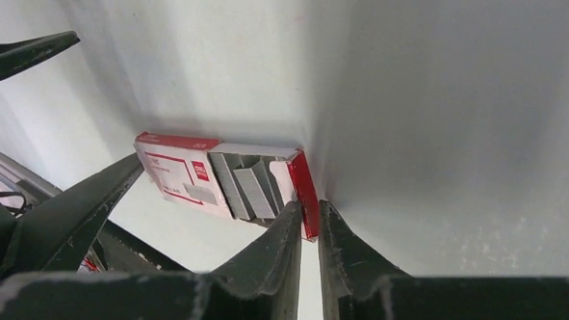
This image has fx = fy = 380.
Give the lateral move that would center the gripper on the box at 229,180. (Unit: metres) Number only. Use signs: + is right.
-0.036

Tell me how much farther the gripper must advance to line up with the box at 229,180. (Unit: metres) Number only.
0.020

